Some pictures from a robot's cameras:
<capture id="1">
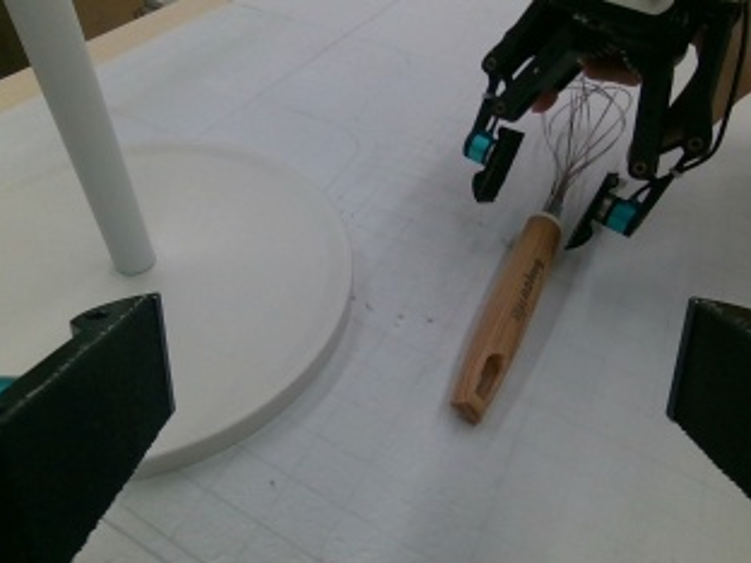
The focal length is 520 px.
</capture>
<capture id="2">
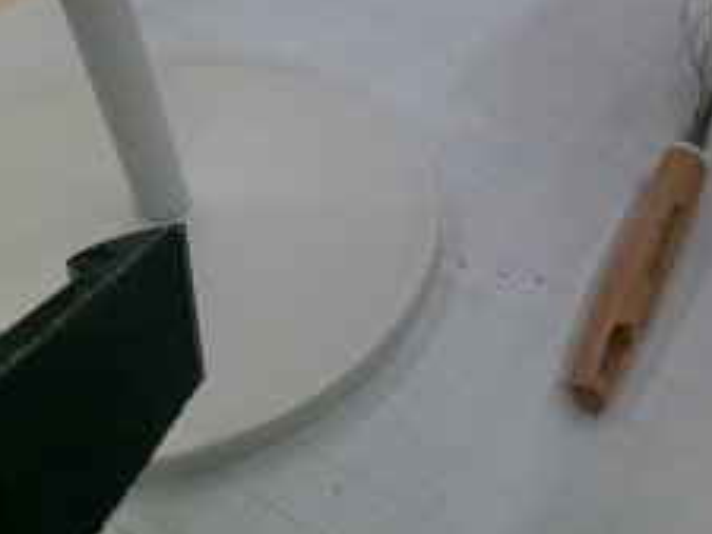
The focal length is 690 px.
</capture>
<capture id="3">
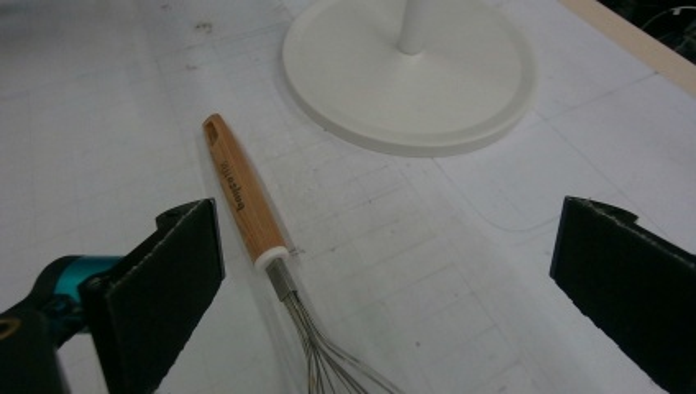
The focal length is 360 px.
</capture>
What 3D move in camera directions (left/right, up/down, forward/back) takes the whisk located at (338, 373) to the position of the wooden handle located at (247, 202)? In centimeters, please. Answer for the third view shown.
left: 5.2 centimeters / up: 8.3 centimeters / forward: 2.5 centimeters
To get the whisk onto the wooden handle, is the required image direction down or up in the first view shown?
down
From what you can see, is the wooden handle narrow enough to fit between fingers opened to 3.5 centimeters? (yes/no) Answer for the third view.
yes
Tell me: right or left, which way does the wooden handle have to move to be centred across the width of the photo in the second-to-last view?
left
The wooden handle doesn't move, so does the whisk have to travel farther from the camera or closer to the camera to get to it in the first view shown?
closer
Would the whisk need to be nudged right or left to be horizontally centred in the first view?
left
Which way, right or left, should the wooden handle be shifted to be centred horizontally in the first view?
left
